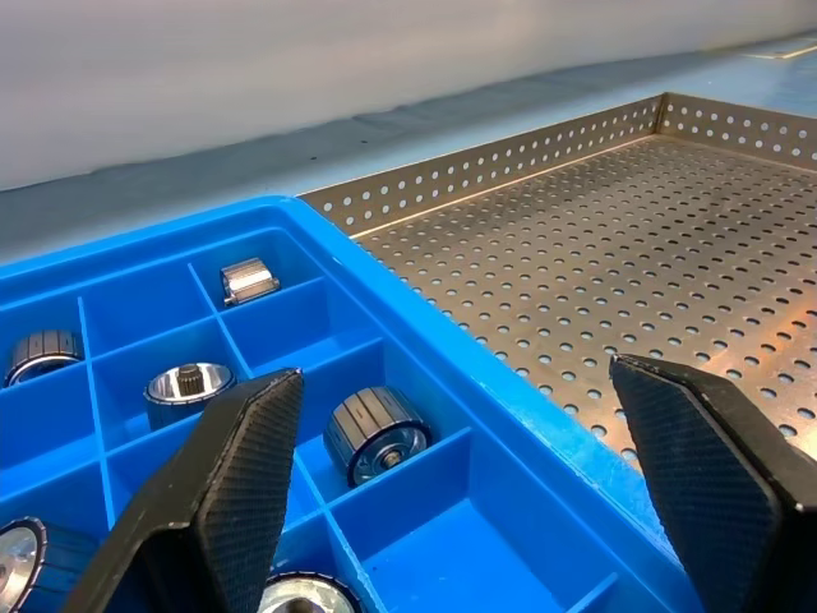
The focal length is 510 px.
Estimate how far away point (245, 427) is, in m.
0.075
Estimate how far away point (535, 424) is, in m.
0.130
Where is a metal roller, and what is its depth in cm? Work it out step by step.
Position in the image: (375, 431)
Opposite edges: (331, 454), (413, 408)
Size in the image = √((413 − 331)² + (454 − 408)²) = 94 px
Actual size ≈ 3.1 cm
Distance from the camera = focal length × actual size / size in the image = 510 × 3.1 / 94 = 16.8 cm
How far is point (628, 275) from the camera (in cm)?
28.6
